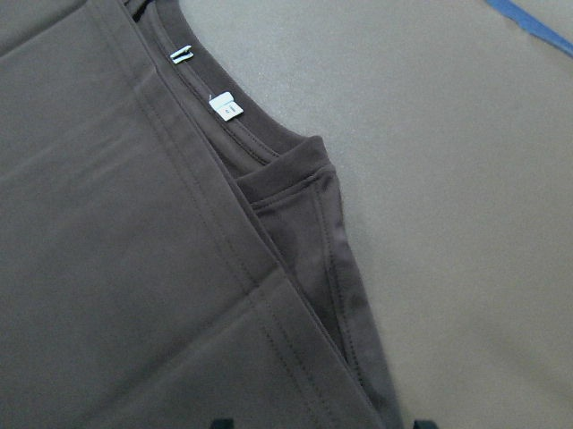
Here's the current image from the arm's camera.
Looking at this photo, what's the depth of pixel 81,390? Roughly is fine.
188 mm
Is the distance from the camera to pixel 191,105 smaller than the distance from the camera to pixel 112,392?
No
From pixel 81,390, how far is pixel 191,105? Roughly is fine.
158 mm
Out of pixel 87,30 and pixel 500,311, which one is the farther away?
Pixel 87,30
Pixel 324,216 vs pixel 91,97: is the first one nearer the camera?
Yes
What's the 3D distance pixel 500,311 to pixel 324,216? Roughly is fine.
84 mm
Estimate the real-world distance between pixel 91,97 and pixel 87,30. Roughly is fine.
63 mm
